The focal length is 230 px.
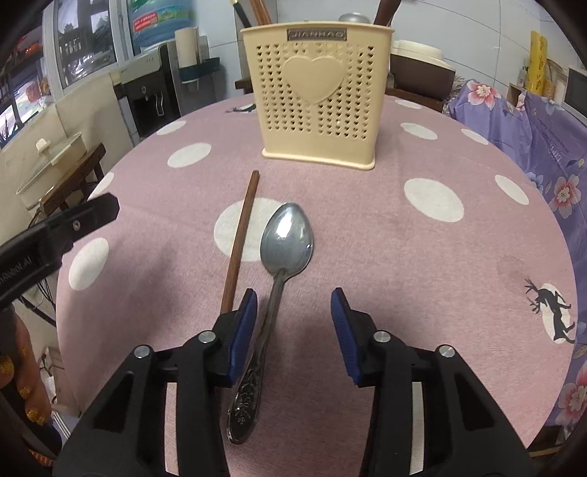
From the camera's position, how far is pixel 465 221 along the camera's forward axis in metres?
0.175

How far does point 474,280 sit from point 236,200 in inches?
8.76

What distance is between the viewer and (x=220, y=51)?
2.278 ft

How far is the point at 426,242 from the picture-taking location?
0.534ft

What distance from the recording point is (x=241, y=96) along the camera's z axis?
49.8 centimetres

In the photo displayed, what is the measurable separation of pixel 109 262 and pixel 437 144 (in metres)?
0.459

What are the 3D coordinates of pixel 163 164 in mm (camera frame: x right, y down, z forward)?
(-191, -106, 278)

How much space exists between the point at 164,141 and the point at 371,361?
1.454 feet

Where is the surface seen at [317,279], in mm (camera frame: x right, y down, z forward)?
(15, 28, 148)

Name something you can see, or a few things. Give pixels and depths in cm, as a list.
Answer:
- metal spoon (283,253): 14.8 cm
- pink dotted table (422,275): 14.3 cm
- cream perforated utensil holder (317,92): 18.0 cm
- brown chopstick (240,239): 17.0 cm

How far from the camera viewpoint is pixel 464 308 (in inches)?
4.77

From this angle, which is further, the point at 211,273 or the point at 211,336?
the point at 211,273

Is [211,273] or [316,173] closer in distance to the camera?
[211,273]

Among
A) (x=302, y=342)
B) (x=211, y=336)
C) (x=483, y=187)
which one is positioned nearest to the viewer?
(x=211, y=336)

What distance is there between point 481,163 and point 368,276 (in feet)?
1.025

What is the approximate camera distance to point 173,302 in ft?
0.457

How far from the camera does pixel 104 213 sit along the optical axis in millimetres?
102

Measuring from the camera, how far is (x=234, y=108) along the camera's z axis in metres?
0.424
